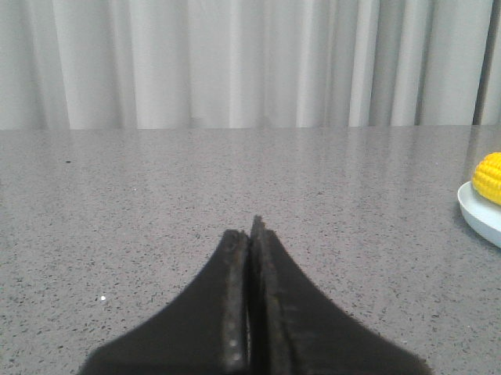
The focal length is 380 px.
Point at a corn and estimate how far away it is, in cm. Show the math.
Location: (486, 180)
Opposite edges: (486, 156), (486, 198)
Size in the image = 198 - 156 = 42 px
Physical size ≈ 4.3 cm
Depth = focal length × physical size / size in the image = 380 × 4.3 / 42 = 38.9 cm
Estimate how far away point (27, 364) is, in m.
0.207
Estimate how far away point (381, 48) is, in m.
0.733
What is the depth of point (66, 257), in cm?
30.8
